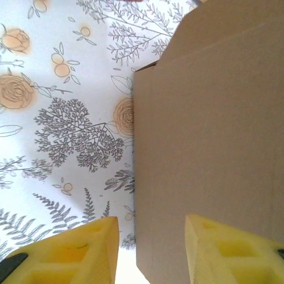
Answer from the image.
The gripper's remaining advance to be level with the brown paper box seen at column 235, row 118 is 3 cm.
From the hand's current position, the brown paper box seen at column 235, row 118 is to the right.
